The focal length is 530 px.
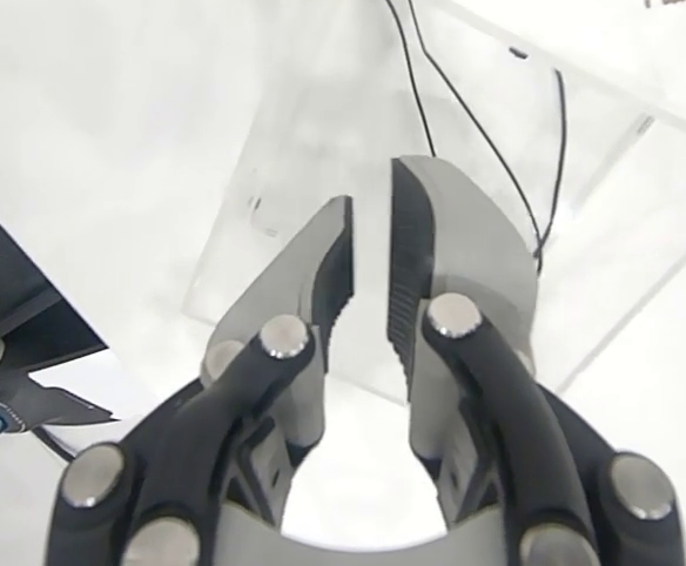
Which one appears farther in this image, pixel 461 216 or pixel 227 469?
pixel 461 216

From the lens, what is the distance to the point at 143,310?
0.194 metres

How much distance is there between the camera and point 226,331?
94mm

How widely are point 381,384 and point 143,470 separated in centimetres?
12.5

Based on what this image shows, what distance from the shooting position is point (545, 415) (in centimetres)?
7.6

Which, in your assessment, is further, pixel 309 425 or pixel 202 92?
pixel 202 92

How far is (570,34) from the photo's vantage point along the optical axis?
118mm

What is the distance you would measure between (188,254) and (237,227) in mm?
22

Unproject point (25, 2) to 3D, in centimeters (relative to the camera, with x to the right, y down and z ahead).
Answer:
(-8.7, -7.7, 13.5)

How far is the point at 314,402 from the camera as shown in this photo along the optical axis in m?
0.089

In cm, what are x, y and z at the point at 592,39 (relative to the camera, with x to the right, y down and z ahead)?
(6.2, -6.1, 11.8)

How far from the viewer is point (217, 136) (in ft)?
0.491

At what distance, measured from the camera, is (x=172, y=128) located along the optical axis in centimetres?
15.0

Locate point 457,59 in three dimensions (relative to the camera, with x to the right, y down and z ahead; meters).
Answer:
(0.030, -0.058, 0.126)

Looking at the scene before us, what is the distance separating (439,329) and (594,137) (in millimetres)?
85

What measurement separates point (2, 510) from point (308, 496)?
1.764 m

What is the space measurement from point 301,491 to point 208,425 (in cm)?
17.6

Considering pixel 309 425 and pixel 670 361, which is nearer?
pixel 309 425

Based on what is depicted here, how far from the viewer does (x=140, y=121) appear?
0.151 m

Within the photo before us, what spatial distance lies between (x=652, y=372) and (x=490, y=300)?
0.384ft

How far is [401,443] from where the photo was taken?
0.214m

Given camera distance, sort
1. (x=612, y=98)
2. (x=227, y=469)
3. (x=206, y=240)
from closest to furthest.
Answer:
(x=227, y=469), (x=612, y=98), (x=206, y=240)

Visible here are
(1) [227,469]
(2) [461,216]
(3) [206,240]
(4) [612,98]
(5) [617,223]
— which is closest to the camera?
(1) [227,469]
